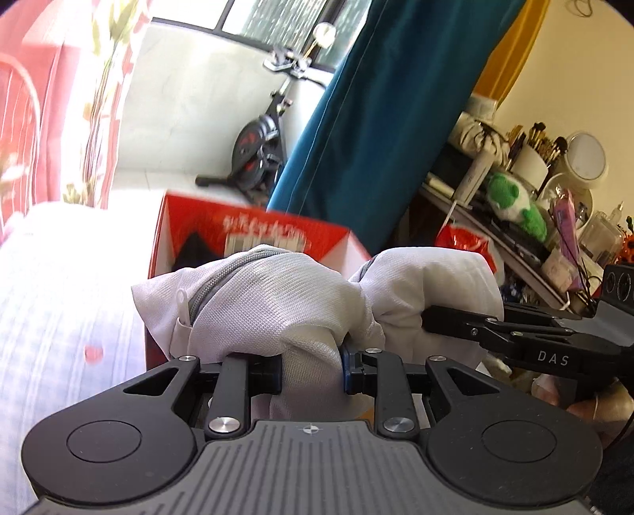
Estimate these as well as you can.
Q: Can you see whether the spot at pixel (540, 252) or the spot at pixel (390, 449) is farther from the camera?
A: The spot at pixel (540, 252)
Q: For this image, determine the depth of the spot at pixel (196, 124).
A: Approx. 172.3 cm
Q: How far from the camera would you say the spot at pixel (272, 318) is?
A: Approx. 10.8 cm
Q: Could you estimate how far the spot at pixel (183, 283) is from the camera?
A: Approx. 13.0 cm
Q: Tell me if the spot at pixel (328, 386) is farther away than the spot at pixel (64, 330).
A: No
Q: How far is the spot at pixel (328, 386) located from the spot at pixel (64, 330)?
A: Approx. 34.0 cm
